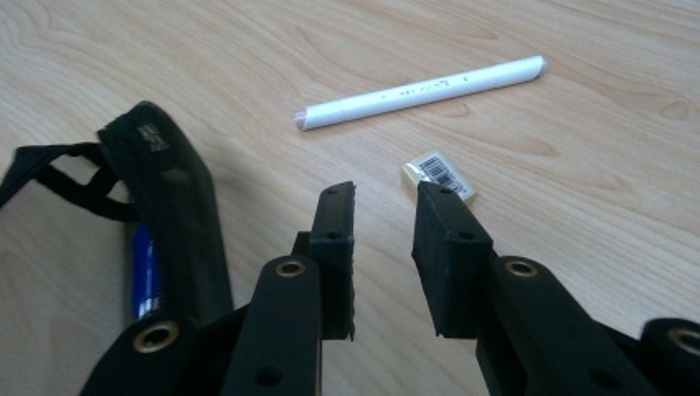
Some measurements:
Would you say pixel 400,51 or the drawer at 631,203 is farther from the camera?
I'd need a view that shows the drawer, and this one doesn't.
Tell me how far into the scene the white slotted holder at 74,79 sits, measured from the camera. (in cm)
I don't see a white slotted holder.
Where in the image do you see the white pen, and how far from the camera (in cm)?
421,91, 20.2 cm
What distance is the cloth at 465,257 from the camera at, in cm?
I'd need a view that shows the cloth, and this one doesn't.
